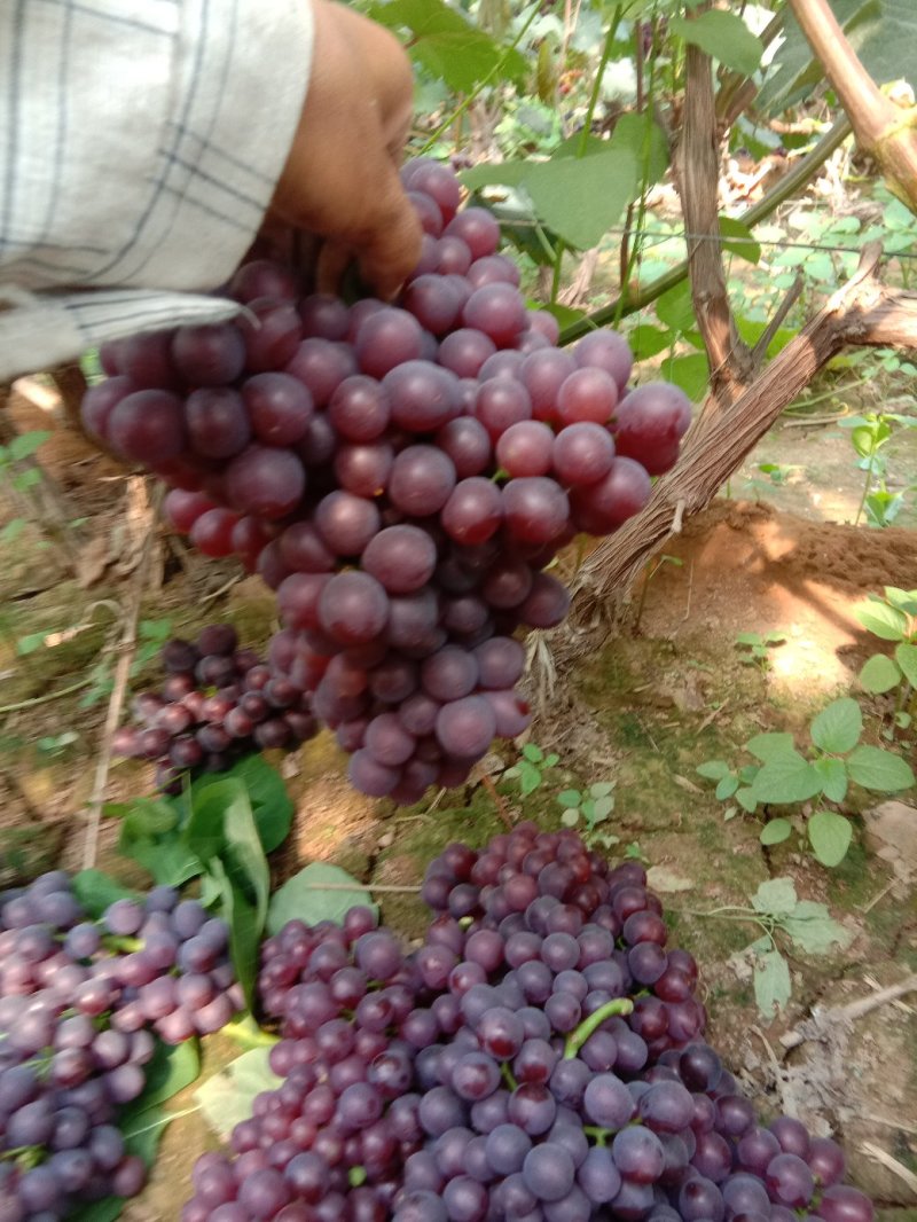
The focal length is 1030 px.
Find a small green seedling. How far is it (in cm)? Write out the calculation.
Location: (788, 923)
Edge pixels: (768, 1019), (791, 878)
Size in the image = sqrt((791 - 768)^2 + (1019 - 878)^2) = 143 px
True size: about 8.2 cm
Distance from the camera = focal length * true size / size in the image = 1030 * 8.2 / 143 = 59.1 cm
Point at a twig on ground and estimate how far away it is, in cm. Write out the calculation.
Location: (116, 689)
Edge pixels: (87, 869), (161, 487)
Size in the image = sqrt((161 - 87)^2 + (869 - 487)^2) = 389 px
True size: about 25.3 cm
Distance from the camera = focal length * true size / size in the image = 1030 * 25.3 / 389 = 67.0 cm
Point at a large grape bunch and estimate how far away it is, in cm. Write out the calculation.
Location: (396, 478)
Edge pixels: (282, 267), (527, 722)
Size in the image = sqrt((527 - 282)^2 + (722 - 267)^2) = 517 px
True size: about 17.1 cm
Distance from the camera = focal length * true size / size in the image = 1030 * 17.1 / 517 = 34.1 cm
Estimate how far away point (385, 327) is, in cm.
33.1
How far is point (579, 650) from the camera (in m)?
0.734
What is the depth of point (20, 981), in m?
0.565
